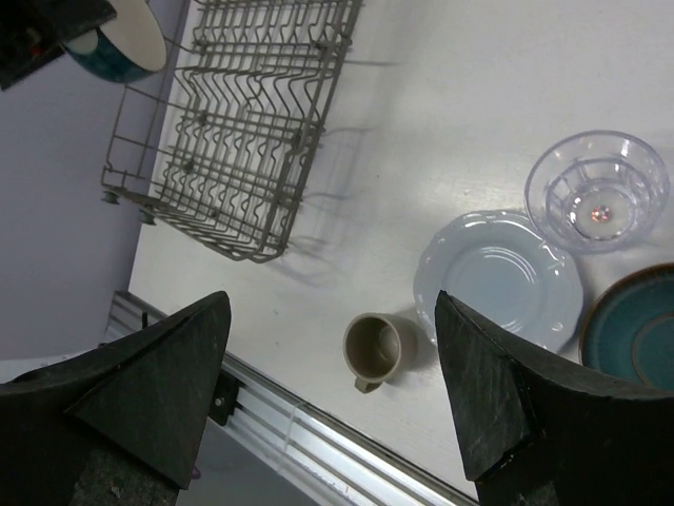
> Which side edge, left or right, would the cream-inside dark-rimmed bowl at pixel (122, 52) leave the frame through if it took the longest horizontal path out?
(A) left
(B) right
B
> Panning which way, right or left, would bring the cream-inside dark-rimmed bowl at pixel (122, 52) through the centre of the view before it exits?
(A) right
(B) left
B
> Gust hitting the blue plate at pixel (628, 336) on its outward-facing side: would it move left or right in the photo?
(A) left
(B) right
A
